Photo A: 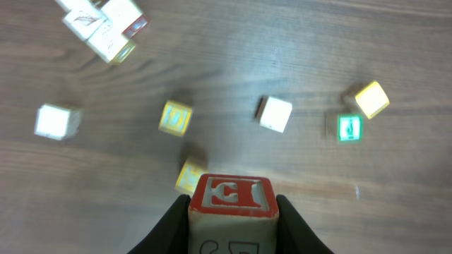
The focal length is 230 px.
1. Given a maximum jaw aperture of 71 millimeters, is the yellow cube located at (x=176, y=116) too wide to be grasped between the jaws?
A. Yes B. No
B.
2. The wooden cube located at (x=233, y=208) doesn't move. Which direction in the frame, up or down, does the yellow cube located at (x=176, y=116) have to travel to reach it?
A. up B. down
B.
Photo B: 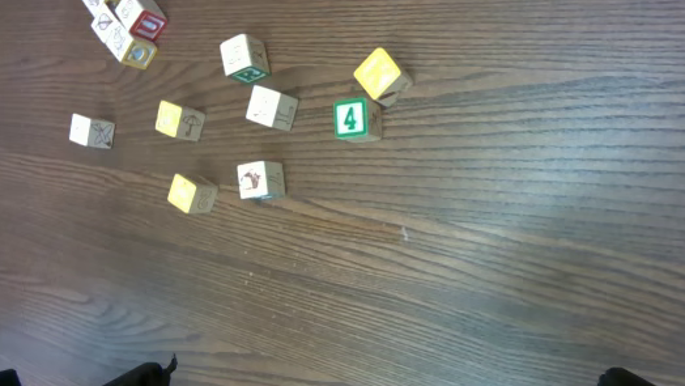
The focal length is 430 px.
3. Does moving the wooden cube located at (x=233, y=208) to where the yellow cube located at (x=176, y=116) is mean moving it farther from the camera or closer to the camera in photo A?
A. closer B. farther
B.
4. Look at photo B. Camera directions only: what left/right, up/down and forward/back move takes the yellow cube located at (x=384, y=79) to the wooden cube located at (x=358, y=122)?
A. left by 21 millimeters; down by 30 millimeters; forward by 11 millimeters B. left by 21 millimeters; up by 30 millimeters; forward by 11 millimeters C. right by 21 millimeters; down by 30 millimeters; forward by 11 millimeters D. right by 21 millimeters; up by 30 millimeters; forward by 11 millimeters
A.
